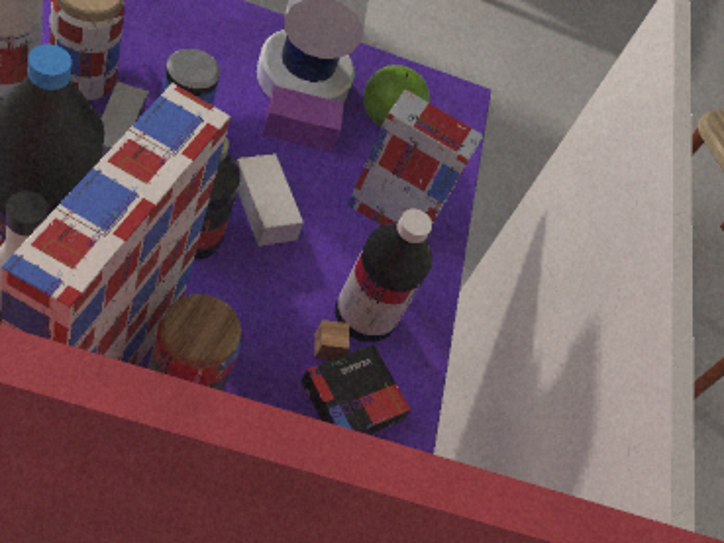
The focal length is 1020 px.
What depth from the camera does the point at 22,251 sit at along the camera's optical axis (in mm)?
681

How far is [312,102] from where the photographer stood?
117.3 cm

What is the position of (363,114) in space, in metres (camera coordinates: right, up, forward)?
(0.003, 0.191, 1.243)

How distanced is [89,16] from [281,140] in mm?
257

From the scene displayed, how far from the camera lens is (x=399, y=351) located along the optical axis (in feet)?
3.52

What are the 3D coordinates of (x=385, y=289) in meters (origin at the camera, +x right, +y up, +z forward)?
(0.023, -0.017, 0.985)

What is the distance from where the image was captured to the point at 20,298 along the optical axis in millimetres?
691

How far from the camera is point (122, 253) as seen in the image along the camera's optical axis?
2.353 ft

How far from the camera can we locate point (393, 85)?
118.5 centimetres

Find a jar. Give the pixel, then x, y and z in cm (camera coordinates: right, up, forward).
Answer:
(89, 26), at (-27.5, 24.8, 104.2)

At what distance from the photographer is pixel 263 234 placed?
107.8cm

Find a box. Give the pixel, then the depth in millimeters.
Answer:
(413,161), 1063 millimeters

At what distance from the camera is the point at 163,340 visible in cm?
85.2
